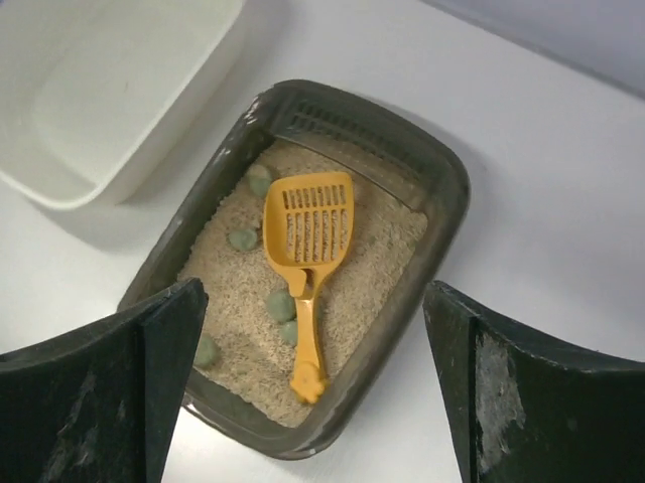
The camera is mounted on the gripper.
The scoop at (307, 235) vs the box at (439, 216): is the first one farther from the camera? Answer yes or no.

yes

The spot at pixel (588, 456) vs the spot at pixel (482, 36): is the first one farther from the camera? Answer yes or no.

no

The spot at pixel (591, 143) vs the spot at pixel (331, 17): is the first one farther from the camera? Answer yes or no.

no

